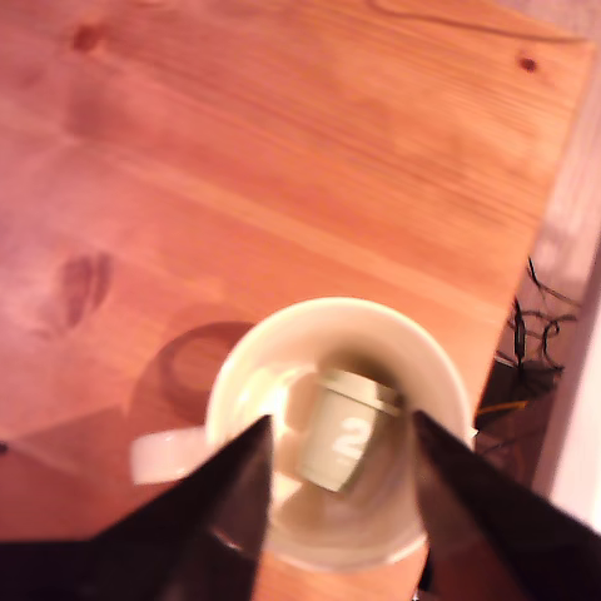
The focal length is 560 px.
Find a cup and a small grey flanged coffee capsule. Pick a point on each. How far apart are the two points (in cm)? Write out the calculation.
Cup: at (359, 526), depth ≈ 19.3 cm
Small grey flanged coffee capsule: at (354, 401), depth ≈ 21.6 cm
Gap across the image ≈ 3.9 cm
Depth gap = 21.6 − 19.3 = 2.3 cm
Straight-line distance = √(gap across the image² + depth gap²) = √(3.9² + 2.3²) = 4.5 cm
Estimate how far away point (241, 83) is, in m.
0.296
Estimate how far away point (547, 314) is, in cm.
97.9
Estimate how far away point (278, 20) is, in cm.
30.9
